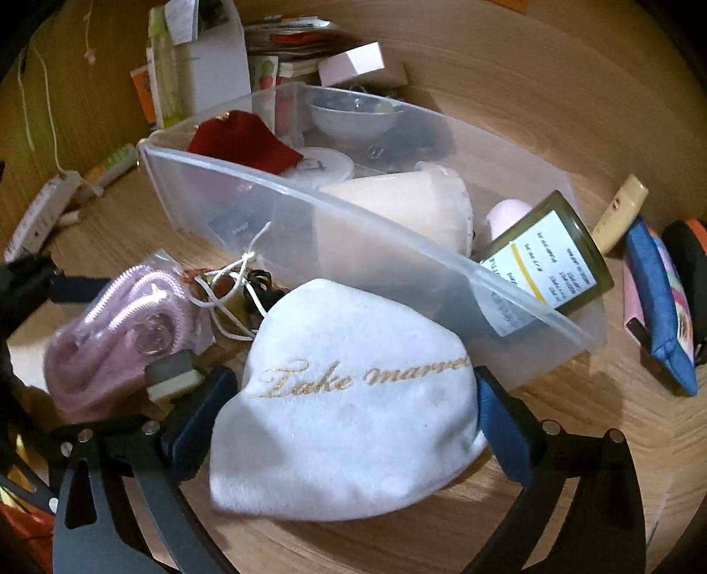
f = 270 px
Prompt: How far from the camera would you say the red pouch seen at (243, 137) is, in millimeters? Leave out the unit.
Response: 146

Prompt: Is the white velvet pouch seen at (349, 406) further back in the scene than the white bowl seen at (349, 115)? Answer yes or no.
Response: no

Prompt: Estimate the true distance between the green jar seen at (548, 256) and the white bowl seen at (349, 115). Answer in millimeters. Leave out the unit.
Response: 212

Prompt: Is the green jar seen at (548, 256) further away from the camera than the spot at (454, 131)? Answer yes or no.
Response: no

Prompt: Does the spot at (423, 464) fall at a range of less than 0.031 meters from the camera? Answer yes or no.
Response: no

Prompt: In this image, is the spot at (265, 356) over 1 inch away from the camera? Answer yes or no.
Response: yes

